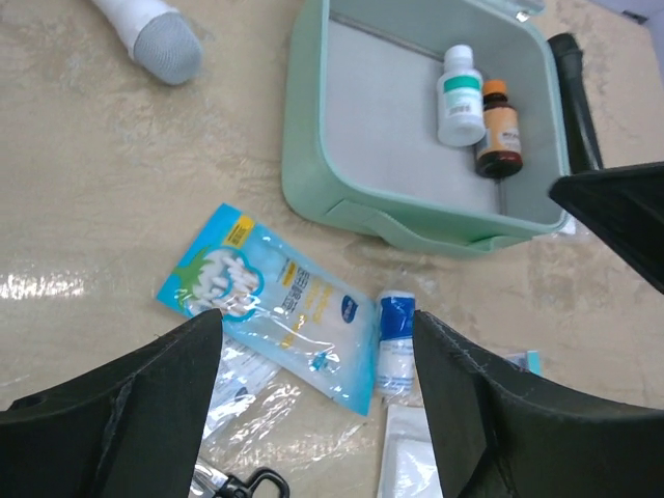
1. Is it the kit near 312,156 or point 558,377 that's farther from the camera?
Point 558,377.
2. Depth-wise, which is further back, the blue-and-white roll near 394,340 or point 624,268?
Point 624,268.
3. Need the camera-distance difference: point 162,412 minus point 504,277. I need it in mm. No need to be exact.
Approx. -333 millimetres.
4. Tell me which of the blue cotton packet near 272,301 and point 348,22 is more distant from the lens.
Point 348,22.
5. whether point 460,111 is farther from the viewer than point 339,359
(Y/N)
Y.
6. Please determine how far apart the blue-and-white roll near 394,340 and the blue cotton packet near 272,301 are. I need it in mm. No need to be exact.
Approx. 104 millimetres.
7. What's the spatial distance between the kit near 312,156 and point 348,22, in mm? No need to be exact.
Approx. 205 millimetres.
